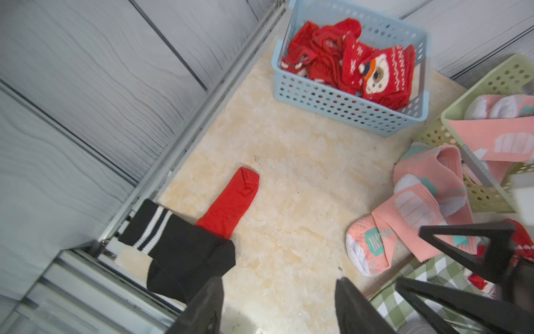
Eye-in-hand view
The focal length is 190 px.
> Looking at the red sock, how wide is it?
0.053 m
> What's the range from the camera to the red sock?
0.326 m
